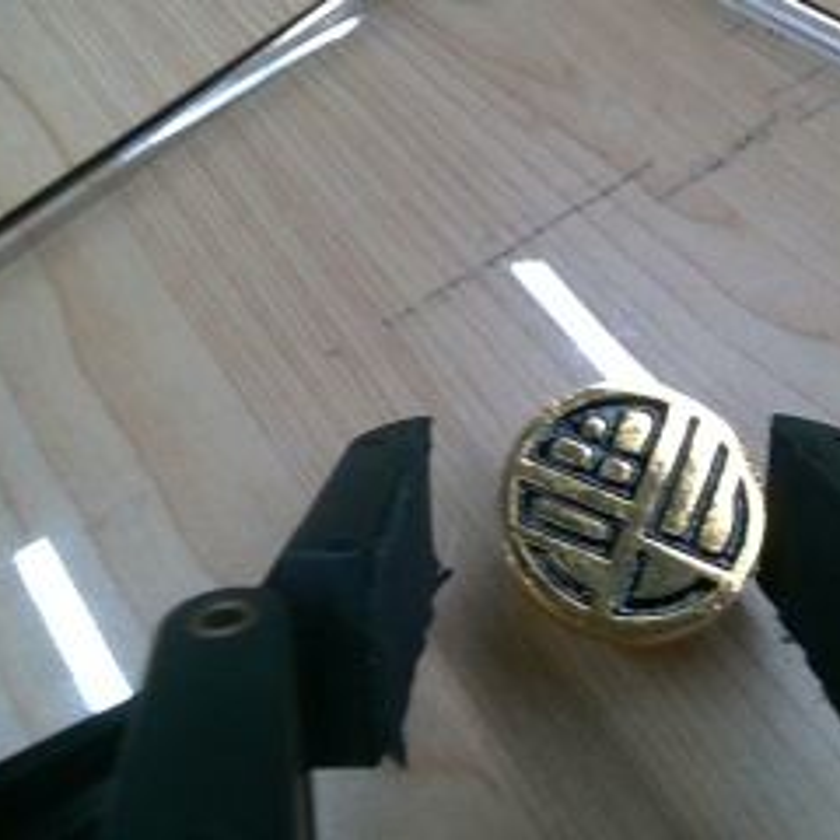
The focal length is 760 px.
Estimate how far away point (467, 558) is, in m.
0.12
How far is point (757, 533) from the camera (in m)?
0.08
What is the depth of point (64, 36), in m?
0.17
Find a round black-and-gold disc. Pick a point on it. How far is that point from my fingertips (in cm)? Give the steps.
Where the fingertips would meet: at (593, 478), depth ≈ 11.2 cm
Round black-and-gold disc: at (631, 502), depth ≈ 9.3 cm
Forward = object depth - fingertip depth = 9.3 - 11.2 = -1.9 cm
Right of the fingertips ≈ 0.3 cm
Down from the fingertips ≈ 0.2 cm
Distance = √(forward² + right² + down²) = √((-1.9)² + 0.3² + 0.2²) = 1.9 cm
